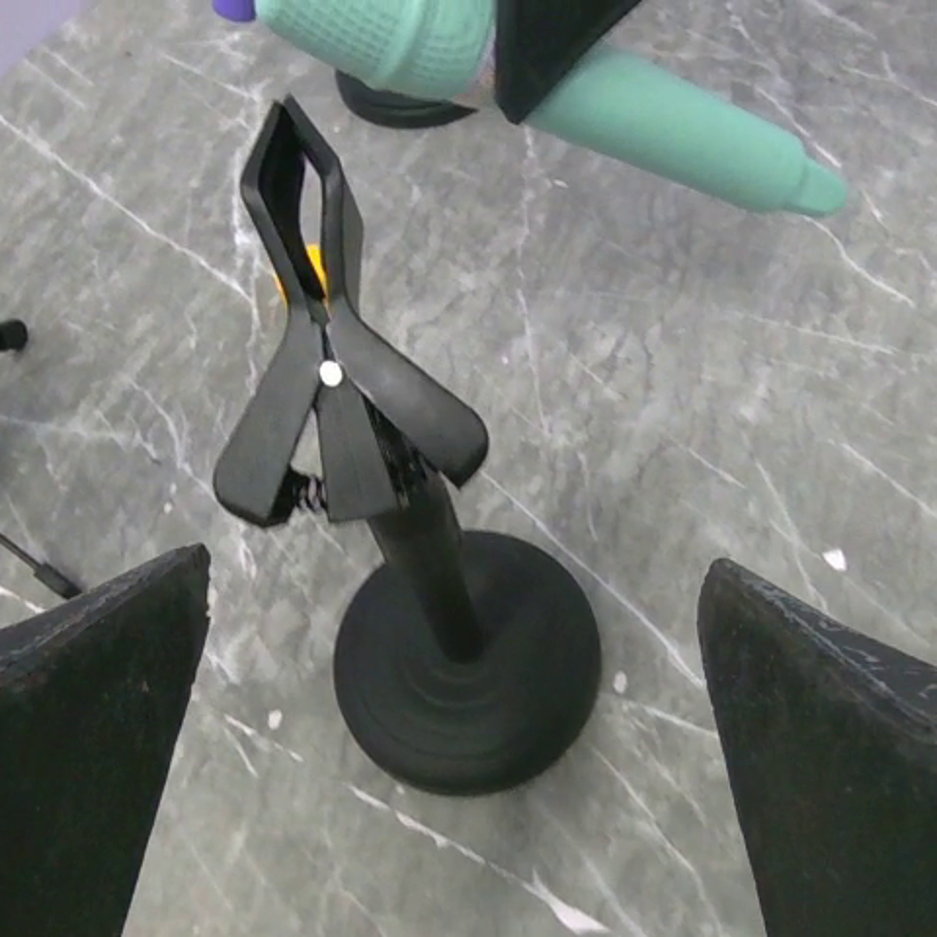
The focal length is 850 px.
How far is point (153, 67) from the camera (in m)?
0.589
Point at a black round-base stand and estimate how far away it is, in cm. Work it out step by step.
Position in the image: (467, 654)
Opposite edges: (381, 766), (529, 546)
Apparent size = √((529 - 381)² + (766 - 546)²) = 265 px
Real size ≈ 10.6 cm
Depth = focal length × real size / apparent size = 850 × 10.6 / 265 = 34.0 cm
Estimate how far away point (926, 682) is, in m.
0.091
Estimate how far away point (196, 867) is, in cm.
32.2
